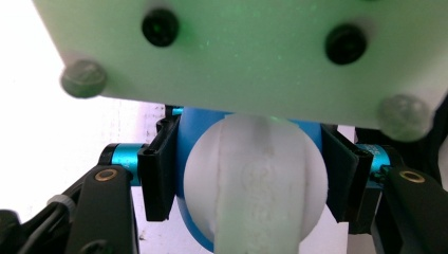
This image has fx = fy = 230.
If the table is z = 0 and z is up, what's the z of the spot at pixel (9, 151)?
0 mm

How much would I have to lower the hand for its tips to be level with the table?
179 mm

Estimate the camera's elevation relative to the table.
293 mm

